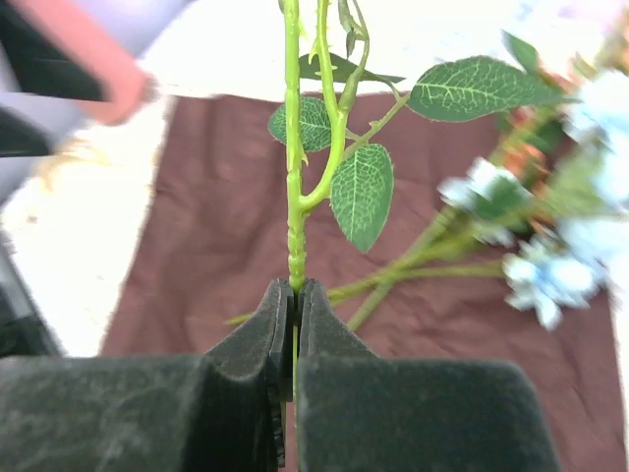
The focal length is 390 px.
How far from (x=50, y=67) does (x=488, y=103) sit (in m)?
0.332

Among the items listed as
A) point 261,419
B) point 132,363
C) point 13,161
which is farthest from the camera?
point 13,161

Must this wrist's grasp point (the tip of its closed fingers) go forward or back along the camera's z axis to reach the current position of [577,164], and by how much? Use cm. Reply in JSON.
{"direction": "forward", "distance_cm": 15.7}

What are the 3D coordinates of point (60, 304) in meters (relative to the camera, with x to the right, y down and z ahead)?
(-0.366, 0.093, 0.543)

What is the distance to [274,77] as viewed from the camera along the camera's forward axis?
55.7cm

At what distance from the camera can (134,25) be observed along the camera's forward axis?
675 mm

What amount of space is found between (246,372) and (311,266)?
37.2 centimetres

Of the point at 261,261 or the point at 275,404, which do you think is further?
the point at 261,261

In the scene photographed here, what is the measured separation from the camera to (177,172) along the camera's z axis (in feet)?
1.720

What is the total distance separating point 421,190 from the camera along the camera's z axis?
42.6 cm

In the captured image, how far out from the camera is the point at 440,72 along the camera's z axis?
11.7cm

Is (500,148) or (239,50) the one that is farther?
(239,50)

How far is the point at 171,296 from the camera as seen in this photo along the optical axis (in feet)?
1.571

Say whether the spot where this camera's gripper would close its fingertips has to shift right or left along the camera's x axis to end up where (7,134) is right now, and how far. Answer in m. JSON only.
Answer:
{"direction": "left", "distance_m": 0.183}

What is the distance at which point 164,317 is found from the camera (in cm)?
47.1

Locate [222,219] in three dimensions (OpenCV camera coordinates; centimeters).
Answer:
(-12.2, -2.5, 49.6)

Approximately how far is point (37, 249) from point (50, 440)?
70.3cm

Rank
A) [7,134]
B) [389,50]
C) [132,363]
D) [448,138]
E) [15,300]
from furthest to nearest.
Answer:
[15,300]
[389,50]
[448,138]
[7,134]
[132,363]

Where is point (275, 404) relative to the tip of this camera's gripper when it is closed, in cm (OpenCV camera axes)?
(-0.2, 1.3, -7.4)

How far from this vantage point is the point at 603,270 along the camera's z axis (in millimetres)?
330

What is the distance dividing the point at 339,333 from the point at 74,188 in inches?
26.28

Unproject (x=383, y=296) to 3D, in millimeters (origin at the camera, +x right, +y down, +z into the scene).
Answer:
(69, 60, 401)

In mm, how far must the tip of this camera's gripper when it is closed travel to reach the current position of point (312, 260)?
289

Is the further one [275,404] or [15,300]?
[15,300]

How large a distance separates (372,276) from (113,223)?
0.394 metres

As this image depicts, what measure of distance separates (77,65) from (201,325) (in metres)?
0.289

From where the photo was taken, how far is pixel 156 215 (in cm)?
51.4
